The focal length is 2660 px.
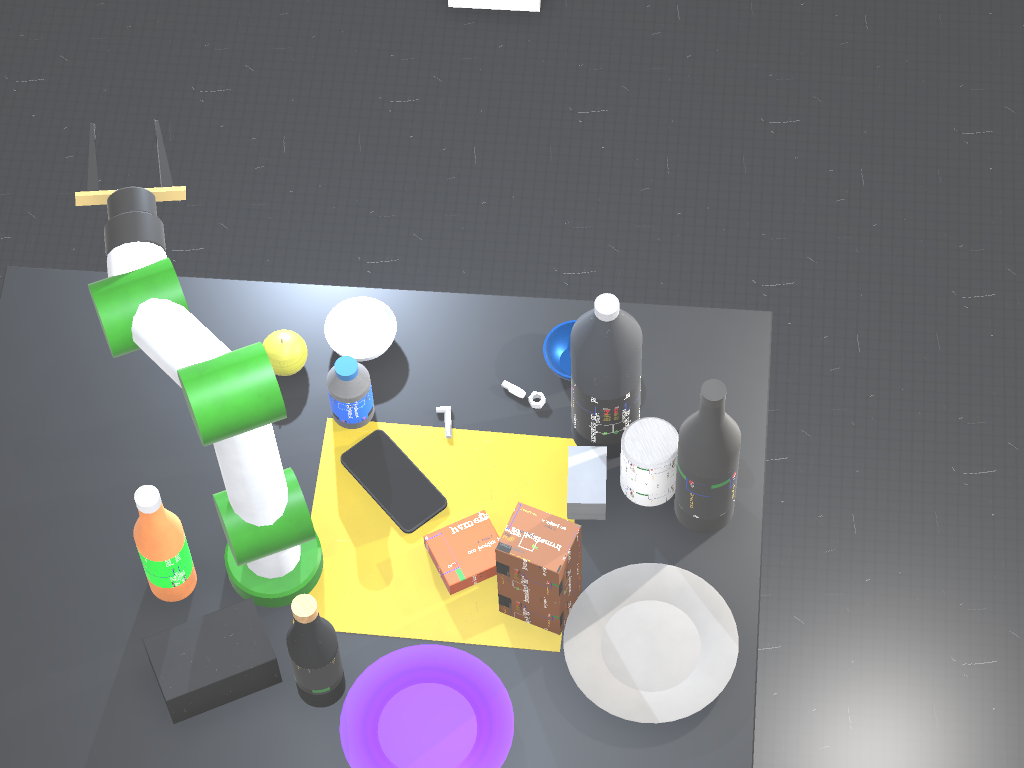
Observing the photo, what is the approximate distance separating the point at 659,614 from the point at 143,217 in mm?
803

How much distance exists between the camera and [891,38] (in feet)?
14.786

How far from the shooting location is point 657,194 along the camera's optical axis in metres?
4.361

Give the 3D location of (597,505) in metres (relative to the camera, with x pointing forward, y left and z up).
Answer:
(3.355, -0.108, -0.153)

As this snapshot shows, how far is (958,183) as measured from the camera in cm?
435.7

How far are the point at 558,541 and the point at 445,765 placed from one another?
310 millimetres

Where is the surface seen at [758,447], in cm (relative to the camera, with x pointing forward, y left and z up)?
(343.6, -31.8, -8.2)

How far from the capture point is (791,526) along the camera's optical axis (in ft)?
13.297

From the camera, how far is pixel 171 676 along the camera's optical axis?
3218 mm

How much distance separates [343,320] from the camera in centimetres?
353.1

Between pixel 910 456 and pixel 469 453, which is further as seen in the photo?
pixel 910 456

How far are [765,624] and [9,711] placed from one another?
1.216 meters

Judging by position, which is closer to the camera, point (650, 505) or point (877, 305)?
point (650, 505)

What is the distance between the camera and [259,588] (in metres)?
3.314

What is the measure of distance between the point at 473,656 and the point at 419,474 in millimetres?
269

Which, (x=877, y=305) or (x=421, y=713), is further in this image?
(x=877, y=305)

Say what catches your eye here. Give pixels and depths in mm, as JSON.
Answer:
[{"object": "hex key", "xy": [447, 419], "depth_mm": 3459}]

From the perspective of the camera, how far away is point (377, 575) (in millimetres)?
3358
